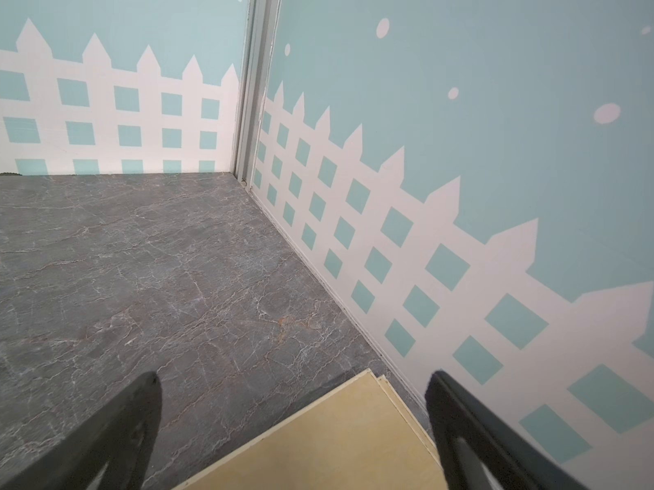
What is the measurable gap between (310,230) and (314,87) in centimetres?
18.0

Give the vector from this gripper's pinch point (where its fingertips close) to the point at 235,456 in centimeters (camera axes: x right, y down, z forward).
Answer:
(-5.0, 8.1, 8.1)

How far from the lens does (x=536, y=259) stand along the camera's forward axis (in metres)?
0.218

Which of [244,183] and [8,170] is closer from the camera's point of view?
[8,170]

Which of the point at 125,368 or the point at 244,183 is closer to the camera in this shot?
the point at 125,368

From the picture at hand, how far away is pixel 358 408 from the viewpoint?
0.233 meters

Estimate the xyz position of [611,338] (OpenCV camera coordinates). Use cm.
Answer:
(17.6, 5.4, 19.6)

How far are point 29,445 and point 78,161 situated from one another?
1.245 ft

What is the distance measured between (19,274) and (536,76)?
440mm

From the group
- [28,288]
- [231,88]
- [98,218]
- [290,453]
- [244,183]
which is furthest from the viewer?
[244,183]

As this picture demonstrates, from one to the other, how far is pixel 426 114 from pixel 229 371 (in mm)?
273

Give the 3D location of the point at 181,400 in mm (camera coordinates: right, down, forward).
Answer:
(-110, 109, 197)

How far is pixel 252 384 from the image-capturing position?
0.741 feet

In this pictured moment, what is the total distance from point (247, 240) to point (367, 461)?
26.7cm

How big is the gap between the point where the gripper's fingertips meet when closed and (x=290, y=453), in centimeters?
12.9

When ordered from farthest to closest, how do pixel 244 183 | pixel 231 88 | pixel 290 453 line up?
pixel 244 183, pixel 231 88, pixel 290 453

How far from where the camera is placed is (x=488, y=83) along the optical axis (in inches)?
8.61

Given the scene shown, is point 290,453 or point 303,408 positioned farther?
point 303,408

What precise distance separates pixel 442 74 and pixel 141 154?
44.7 centimetres

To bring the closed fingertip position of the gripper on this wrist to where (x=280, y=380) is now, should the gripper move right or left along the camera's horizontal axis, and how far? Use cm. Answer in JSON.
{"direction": "left", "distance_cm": 3.1}

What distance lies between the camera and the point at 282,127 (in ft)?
1.381

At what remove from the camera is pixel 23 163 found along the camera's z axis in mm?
335

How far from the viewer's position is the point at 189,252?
1.039 feet

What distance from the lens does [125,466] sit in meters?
0.076

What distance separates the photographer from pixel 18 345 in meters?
0.182

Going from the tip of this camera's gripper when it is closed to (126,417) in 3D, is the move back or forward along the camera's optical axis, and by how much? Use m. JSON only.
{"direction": "back", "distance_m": 0.024}

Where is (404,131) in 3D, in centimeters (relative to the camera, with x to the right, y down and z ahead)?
(7.3, -10.4, 27.5)
